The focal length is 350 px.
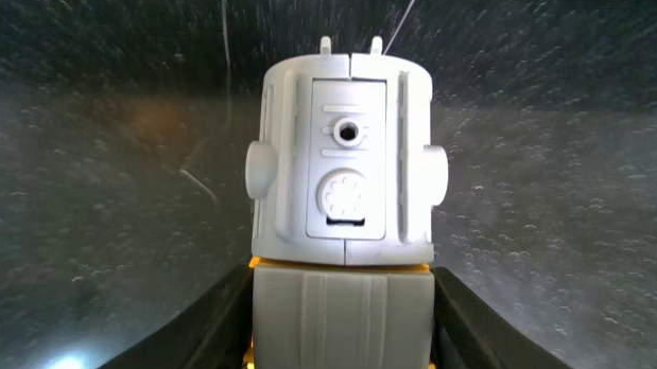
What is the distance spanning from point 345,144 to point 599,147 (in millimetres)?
176

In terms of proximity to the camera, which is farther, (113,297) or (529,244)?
(529,244)

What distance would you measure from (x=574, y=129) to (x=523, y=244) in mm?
70

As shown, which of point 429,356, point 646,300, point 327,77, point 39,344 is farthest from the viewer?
point 646,300

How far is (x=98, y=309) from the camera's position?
0.15 m

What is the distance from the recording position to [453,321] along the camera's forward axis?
0.07 m

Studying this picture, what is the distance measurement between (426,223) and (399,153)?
1.8cm

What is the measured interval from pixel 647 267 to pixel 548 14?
0.15 meters

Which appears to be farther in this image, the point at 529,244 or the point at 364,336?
the point at 529,244

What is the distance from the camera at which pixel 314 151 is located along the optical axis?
0.274 feet

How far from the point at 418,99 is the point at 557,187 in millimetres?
137

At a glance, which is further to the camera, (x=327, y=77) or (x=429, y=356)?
(x=327, y=77)

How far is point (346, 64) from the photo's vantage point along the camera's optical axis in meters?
0.09

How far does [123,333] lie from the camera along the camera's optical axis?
0.502 ft

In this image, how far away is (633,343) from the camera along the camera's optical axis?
0.561ft

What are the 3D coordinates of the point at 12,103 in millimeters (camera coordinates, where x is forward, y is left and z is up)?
(166, 158, 41)

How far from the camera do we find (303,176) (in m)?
0.08

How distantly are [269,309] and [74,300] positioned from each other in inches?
5.17

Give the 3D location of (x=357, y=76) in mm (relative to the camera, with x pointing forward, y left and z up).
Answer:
(86, -7, 27)

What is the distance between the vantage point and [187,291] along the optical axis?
0.520 feet

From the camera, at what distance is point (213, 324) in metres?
0.06

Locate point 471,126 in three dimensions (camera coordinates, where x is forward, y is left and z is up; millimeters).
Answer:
(183, -76, 31)

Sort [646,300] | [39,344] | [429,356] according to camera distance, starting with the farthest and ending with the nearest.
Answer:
[646,300] > [39,344] > [429,356]
